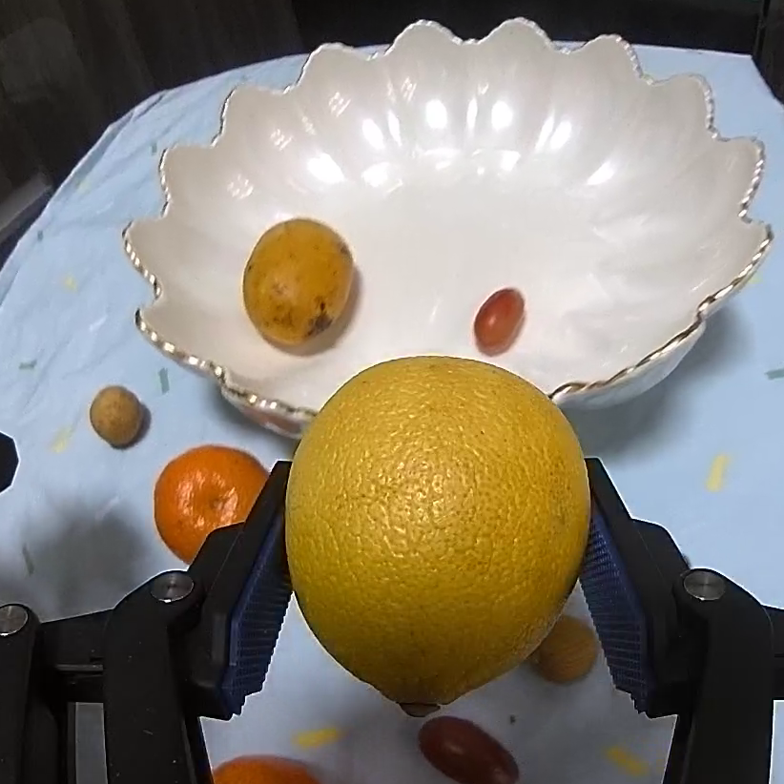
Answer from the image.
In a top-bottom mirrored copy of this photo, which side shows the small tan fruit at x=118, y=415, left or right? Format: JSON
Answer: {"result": "left"}
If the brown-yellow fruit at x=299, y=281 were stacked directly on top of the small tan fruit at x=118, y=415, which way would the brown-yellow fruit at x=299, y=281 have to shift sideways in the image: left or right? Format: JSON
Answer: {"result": "left"}
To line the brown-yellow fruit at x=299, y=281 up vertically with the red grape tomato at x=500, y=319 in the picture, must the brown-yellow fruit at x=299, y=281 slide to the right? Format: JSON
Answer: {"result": "yes"}
